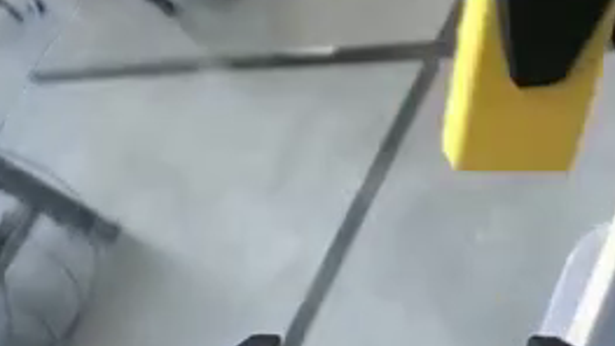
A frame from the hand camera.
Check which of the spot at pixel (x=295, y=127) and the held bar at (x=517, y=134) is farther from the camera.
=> I think the spot at pixel (x=295, y=127).
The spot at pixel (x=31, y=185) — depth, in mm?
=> Somewhere near 2920 millimeters.
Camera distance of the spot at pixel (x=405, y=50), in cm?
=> 232.4 centimeters, roughly.
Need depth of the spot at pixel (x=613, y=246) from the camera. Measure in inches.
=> Close to 12.5 inches.
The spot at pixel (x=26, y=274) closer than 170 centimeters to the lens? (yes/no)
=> No
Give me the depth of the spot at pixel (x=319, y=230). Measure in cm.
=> 211.3 centimeters or so.
